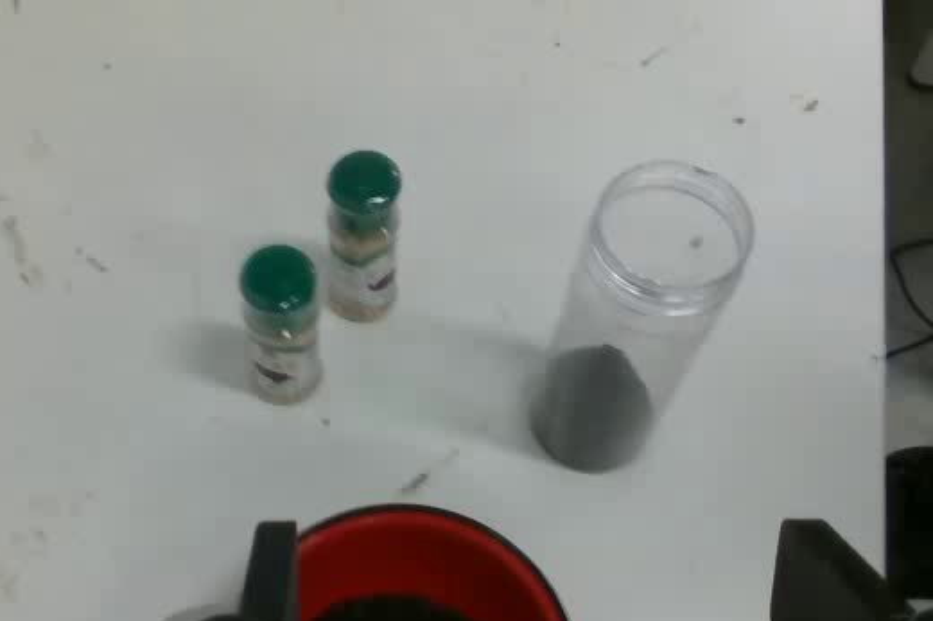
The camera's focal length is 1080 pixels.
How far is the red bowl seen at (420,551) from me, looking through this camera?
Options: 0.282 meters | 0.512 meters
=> 0.512 meters
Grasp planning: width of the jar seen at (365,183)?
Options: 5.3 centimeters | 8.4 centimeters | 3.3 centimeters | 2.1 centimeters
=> 3.3 centimeters
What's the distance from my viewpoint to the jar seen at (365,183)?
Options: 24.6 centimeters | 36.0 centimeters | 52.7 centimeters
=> 52.7 centimeters
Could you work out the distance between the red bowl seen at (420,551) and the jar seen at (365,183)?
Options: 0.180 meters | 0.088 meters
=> 0.180 meters
